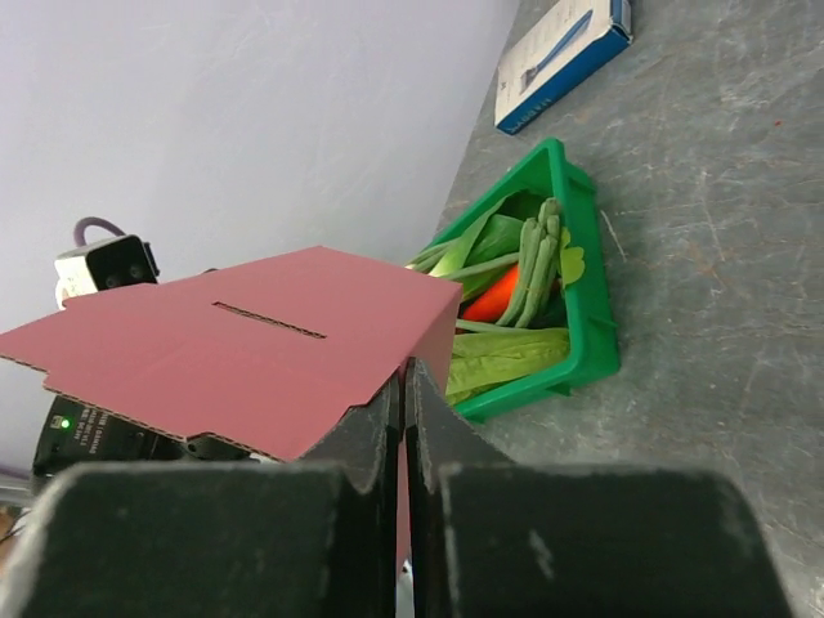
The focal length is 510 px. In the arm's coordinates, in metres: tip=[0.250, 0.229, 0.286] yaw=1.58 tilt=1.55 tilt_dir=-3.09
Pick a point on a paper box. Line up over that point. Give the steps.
Paper box: at (252, 354)
Going straight down, the gripper lands at: (402, 371)
Offset right in the image ≈ -0.010 m
Offset up in the image ≈ -0.001 m
Image right, in the arm's axes = (cos(yaw), sin(yaw)) = (cos(1.58), sin(1.58)) = (-0.009, 1.000)
Image up, in the arm's axes = (-sin(yaw), cos(yaw)) = (-1.000, -0.009)
Move = offset right × image right + offset up × image up = -0.010 × (-0.009, 1.000) + (-0.001) × (-1.000, -0.009) = (0.001, -0.010) m
Target = tip + move = (0.250, 0.229) + (0.001, -0.010) = (0.251, 0.219) m
Length of the move = √(0.001² + (-0.010)²) = 0.010 m
Lined up to begin with (within 0.02 m)? 0.010 < 0.02, so yes
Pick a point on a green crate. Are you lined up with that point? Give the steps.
Green crate: at (538, 174)
Going straight down, the gripper lands at: (402, 371)
Offset right in the image ≈ -0.100 m, after correcting for the viewing angle (in raw pixels, the point is right of the landing spot)
Offset up in the image ≈ 0.349 m
Image right, in the arm's axes = (cos(yaw), sin(yaw)) = (cos(1.58), sin(1.58)) = (-0.009, 1.000)
Image up, in the arm's axes = (-sin(yaw), cos(yaw)) = (-1.000, -0.009)
Move = offset right × image right + offset up × image up = -0.100 × (-0.009, 1.000) + 0.349 × (-1.000, -0.009) = (-0.348, -0.103) m
Target = tip + move = (0.250, 0.229) + (-0.348, -0.103) = (-0.098, 0.126) m
Length of the move = √((-0.348)² + (-0.103)²) = 0.363 m
Lined up (within 0.02 m)? 0.363 ≥ 0.02, so no
